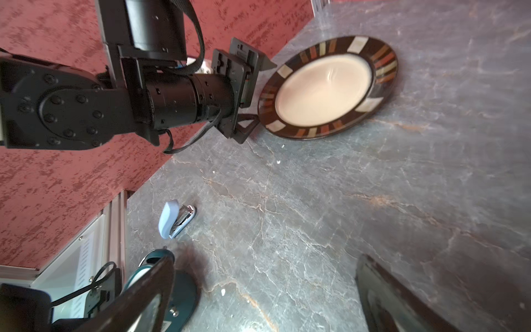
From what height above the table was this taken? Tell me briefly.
The camera is at 22.8 cm.
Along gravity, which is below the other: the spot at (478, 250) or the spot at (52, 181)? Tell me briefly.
The spot at (478, 250) is lower.
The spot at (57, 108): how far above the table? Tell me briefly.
It's 21.6 cm up.
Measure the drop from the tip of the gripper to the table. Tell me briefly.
The drop is 13.4 cm.
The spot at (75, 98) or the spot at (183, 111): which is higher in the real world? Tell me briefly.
The spot at (75, 98) is higher.
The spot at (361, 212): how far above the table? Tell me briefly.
It's 0.0 cm up.
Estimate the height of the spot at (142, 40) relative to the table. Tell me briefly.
It's 20.9 cm up.
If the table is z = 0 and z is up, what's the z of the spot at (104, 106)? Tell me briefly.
Its height is 19.7 cm.
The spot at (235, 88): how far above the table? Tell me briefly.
Its height is 11.3 cm.
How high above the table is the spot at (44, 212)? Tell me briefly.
It's 8.5 cm up.
